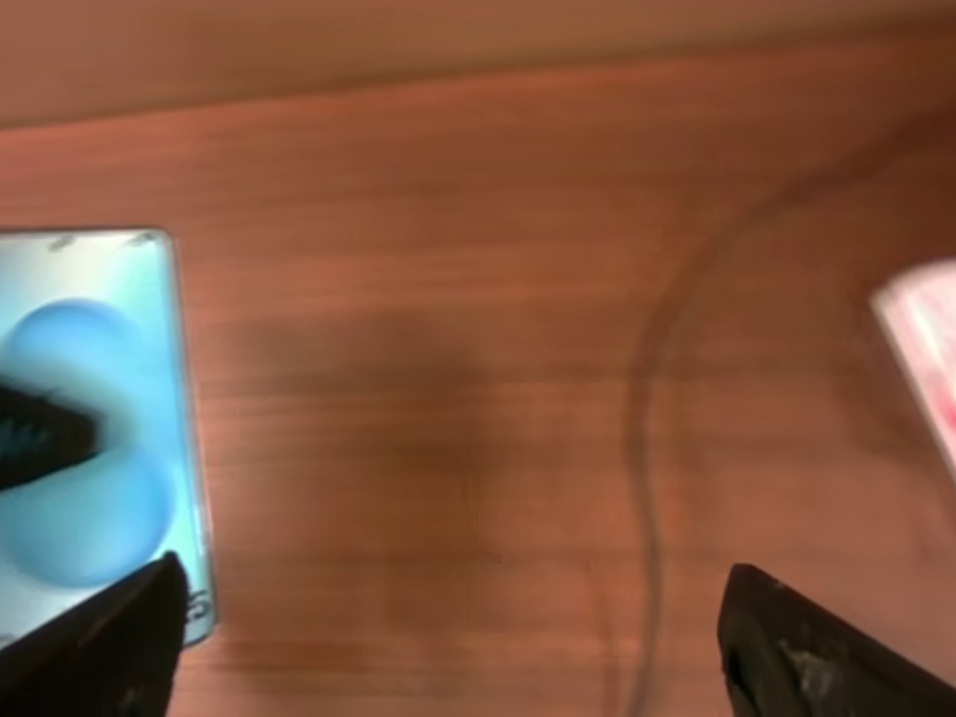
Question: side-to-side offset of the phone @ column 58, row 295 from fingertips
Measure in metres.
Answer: Should be 0.132 metres left.

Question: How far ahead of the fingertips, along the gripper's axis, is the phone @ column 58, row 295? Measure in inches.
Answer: Something like 5.1 inches.

